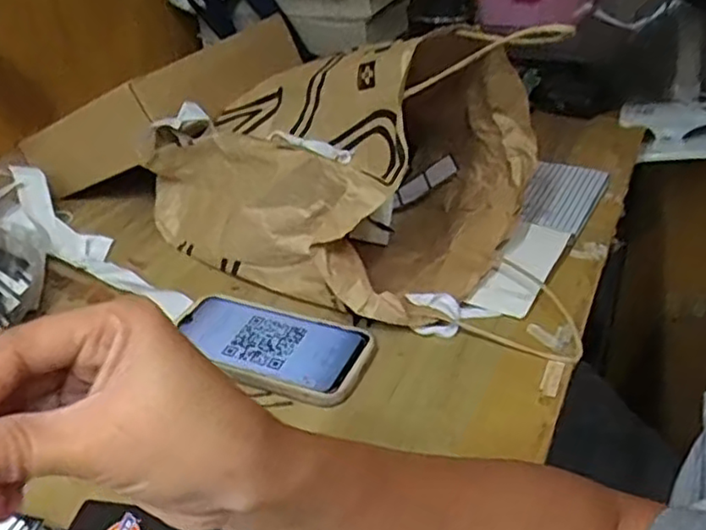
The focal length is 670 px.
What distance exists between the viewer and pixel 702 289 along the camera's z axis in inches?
48.98

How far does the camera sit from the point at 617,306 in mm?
1324

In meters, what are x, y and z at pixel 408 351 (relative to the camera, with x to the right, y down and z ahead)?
(0.043, 0.067, 0.521)

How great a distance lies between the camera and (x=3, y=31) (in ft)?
2.348

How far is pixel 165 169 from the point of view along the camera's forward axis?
65.7 centimetres

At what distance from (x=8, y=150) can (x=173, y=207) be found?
21.8 cm

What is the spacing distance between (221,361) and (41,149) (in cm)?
36.7

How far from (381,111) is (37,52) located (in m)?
0.467

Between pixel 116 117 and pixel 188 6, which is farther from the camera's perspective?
pixel 188 6

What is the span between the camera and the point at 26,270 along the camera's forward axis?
0.566 meters

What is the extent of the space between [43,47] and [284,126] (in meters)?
0.339

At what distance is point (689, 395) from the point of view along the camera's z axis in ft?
4.237

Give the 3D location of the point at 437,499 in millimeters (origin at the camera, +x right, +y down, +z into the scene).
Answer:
(34, 94, 270)

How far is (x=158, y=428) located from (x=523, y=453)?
0.978 ft

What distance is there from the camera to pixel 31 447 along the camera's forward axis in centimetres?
19.4

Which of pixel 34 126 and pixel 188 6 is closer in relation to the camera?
pixel 34 126

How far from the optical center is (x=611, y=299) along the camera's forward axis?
1313 millimetres

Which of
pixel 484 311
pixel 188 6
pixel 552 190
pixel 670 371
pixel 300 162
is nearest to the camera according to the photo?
pixel 300 162

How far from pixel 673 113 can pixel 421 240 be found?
0.446 m

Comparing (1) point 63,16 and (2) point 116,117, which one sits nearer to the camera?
(2) point 116,117

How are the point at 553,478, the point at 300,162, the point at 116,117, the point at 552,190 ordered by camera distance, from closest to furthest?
the point at 553,478 → the point at 300,162 → the point at 116,117 → the point at 552,190

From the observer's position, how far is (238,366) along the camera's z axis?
0.503 m

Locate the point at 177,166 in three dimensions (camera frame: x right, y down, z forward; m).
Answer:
(-0.170, -0.095, 0.651)
